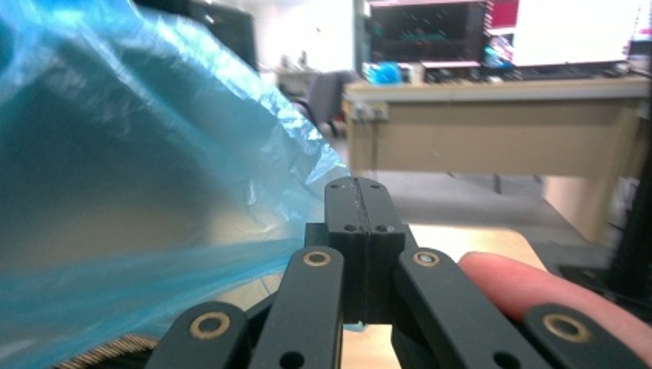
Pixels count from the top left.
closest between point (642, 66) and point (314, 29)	Point (642, 66).
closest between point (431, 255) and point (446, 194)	Point (431, 255).
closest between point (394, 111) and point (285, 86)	Point (394, 111).
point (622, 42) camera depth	4.9 ft.
